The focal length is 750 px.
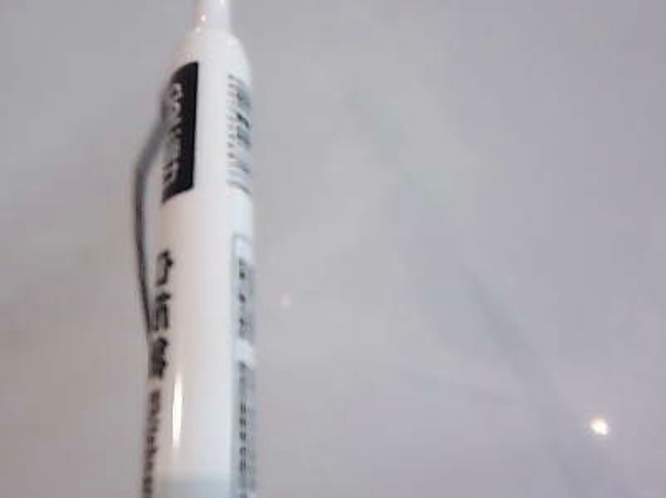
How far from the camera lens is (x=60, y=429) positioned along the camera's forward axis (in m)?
0.26

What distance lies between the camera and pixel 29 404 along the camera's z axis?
0.26 m

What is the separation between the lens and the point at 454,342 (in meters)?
0.22

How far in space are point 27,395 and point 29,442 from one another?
0.02 m

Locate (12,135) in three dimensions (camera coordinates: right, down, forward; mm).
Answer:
(-98, -35, 228)

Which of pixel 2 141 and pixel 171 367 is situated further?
pixel 2 141

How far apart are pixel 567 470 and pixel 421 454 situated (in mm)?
40

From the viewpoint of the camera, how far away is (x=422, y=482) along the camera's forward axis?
22.4 centimetres

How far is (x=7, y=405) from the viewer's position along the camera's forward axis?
0.26 meters

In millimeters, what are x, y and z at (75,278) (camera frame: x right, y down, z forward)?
(-82, 9, 236)

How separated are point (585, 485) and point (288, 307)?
3.77 inches

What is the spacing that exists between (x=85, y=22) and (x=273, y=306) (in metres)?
0.10

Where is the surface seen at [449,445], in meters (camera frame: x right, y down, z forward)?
(0.033, 0.057, 0.219)

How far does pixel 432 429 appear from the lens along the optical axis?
21.9 centimetres

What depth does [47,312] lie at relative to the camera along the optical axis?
24.3 cm

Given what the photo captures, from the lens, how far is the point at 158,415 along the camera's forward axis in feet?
0.31

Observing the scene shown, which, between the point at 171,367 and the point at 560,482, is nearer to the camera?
the point at 171,367

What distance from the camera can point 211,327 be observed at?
0.10 metres

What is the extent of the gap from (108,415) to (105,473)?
2.4 centimetres
